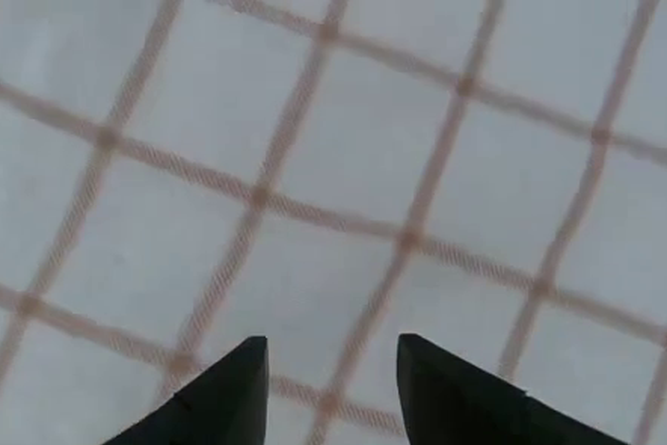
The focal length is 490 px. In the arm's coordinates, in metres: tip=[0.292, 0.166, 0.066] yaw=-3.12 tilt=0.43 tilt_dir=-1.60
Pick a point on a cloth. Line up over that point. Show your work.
Cloth: at (325, 174)
Spot straight below the gripper: (319, 345)
Error right in the image ~ 0.003 m
Error up in the image ~ 0.061 m
Image right, in the arm's axes = (cos(yaw), sin(yaw)) = (cos(-3.12), sin(-3.12)) = (-1.000, -0.022)
Image up, in the arm's axes = (-sin(yaw), cos(yaw)) = (0.022, -1.000)
Move = error right * image right + error up * image up = 0.003 * (-1.000, -0.022) + 0.061 * (0.022, -1.000) = (-0.002, -0.061) m
Target = tip + move = (0.292, 0.166) + (-0.002, -0.061) = (0.290, 0.105) m
Length of the move = sqrt((-0.002)**2 + (-0.061)**2) = 0.061 m
Lined up already (within 0.02 m)? 0.061 >= 0.02, so no
